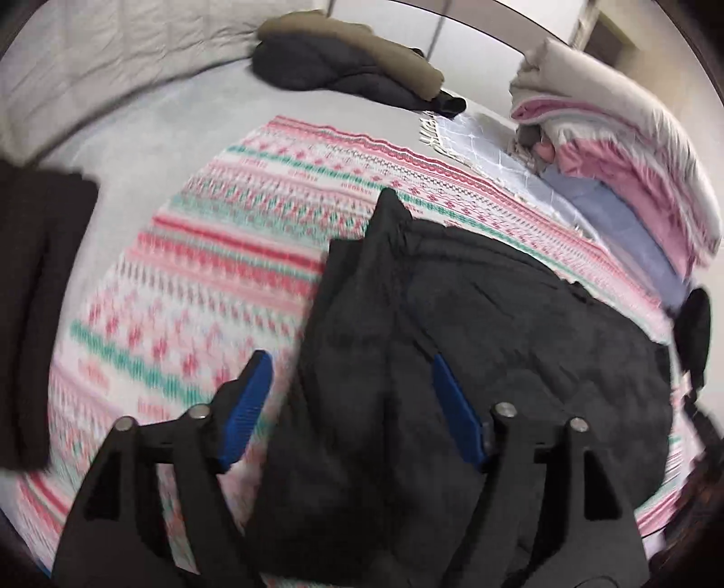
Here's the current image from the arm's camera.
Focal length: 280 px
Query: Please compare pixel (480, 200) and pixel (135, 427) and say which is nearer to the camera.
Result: Pixel (135, 427).
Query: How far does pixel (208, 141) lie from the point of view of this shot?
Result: Around 362 mm.
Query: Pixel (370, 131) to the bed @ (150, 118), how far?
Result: Around 485 mm.
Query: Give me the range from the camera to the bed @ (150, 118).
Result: Around 394 mm.
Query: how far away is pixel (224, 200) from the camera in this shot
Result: Around 294 mm.
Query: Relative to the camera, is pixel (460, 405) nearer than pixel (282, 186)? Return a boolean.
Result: True
